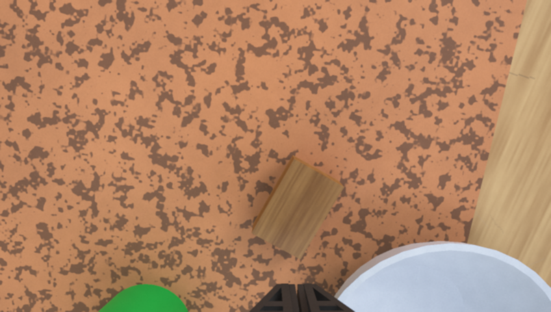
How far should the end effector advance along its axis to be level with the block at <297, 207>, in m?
~0.038 m
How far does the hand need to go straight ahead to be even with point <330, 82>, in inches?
~2.0 in
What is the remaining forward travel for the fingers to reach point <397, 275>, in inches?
~1.9 in
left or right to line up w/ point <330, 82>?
right
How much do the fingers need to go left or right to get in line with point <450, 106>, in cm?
8.2 cm right
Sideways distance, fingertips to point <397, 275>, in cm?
5.8 cm right
